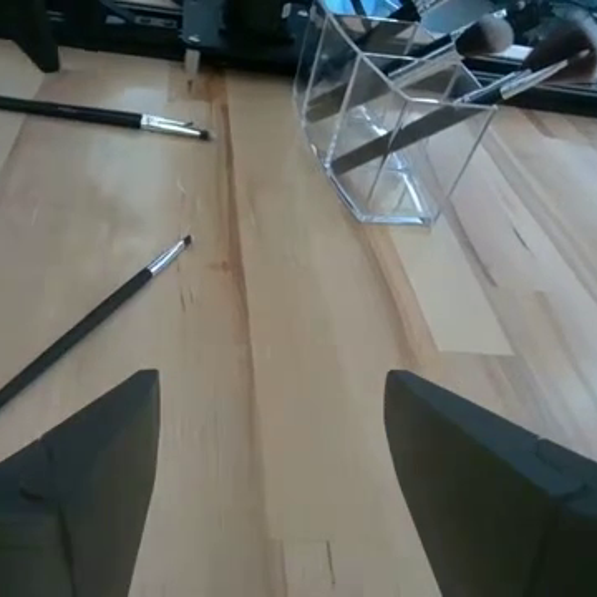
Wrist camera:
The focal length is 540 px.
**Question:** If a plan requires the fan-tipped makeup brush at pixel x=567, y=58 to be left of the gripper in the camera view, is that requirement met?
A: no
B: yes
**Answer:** A: no

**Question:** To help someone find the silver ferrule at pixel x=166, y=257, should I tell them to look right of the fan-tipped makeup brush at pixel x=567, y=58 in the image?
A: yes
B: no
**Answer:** B: no

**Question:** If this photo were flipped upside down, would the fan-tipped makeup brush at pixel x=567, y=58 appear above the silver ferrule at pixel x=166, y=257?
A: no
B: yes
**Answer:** A: no

